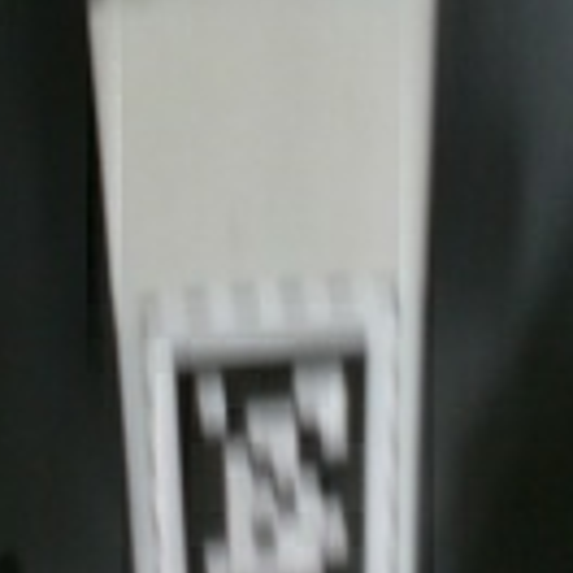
the spot at [336, 310] depth (from camera): 7.4 cm
the spot at [388, 332] vs the spot at [80, 423] nearer: the spot at [388, 332]
camera proximity the spot at [2, 297] vs the spot at [314, 388]: the spot at [314, 388]
far object the spot at [301, 349] vs the spot at [2, 397]: the spot at [2, 397]
